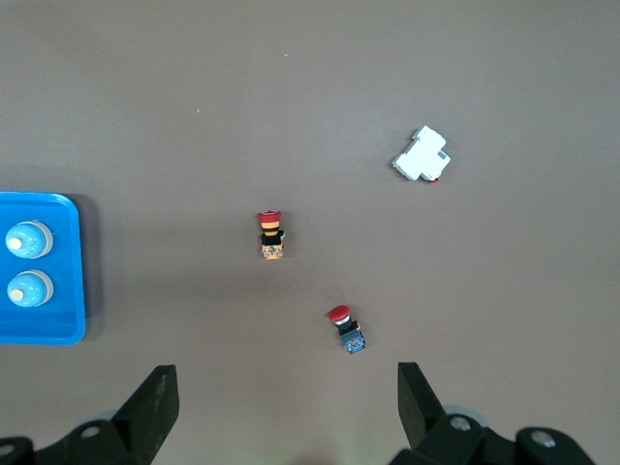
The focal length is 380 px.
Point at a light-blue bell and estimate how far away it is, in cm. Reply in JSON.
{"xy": [29, 239], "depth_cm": 60.6}
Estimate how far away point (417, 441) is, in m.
0.120
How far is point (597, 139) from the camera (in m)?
0.611
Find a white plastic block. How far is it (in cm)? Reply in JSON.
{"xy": [422, 159], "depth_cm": 58.6}
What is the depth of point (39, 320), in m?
0.666
